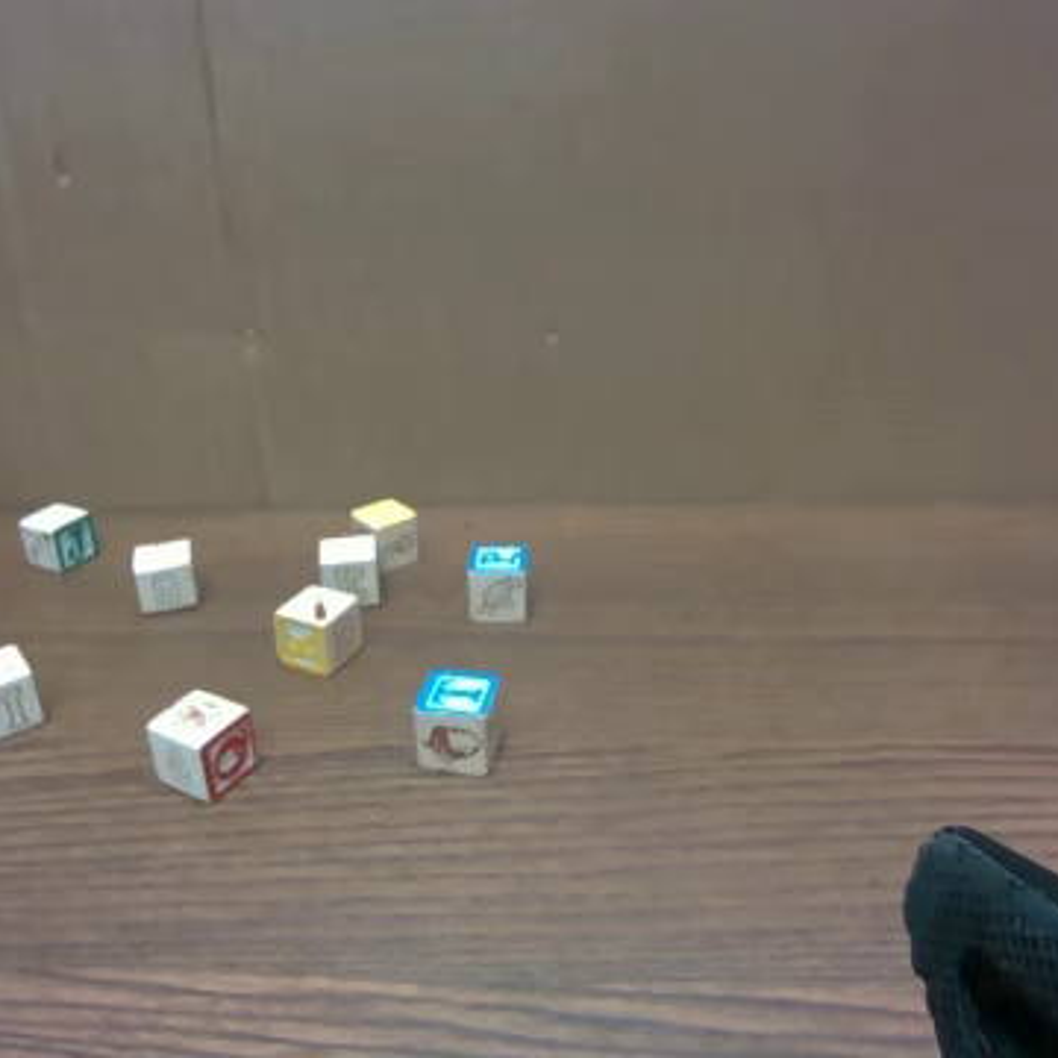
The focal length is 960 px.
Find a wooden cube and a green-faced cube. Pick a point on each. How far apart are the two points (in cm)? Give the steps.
Wooden cube: at (201, 736), depth ≈ 37.7 cm
Green-faced cube: at (57, 530), depth ≈ 56.8 cm
Difference in the image plane ≈ 15.9 cm
Depth difference = 56.8 - 37.7 = 19.1 cm
Straight-line distance = √(difference in the image plane² + depth difference²) = √(15.9² + 19.1²) = 24.9 cm
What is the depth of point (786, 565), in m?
0.544
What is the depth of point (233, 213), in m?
0.577
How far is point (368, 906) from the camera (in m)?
0.330
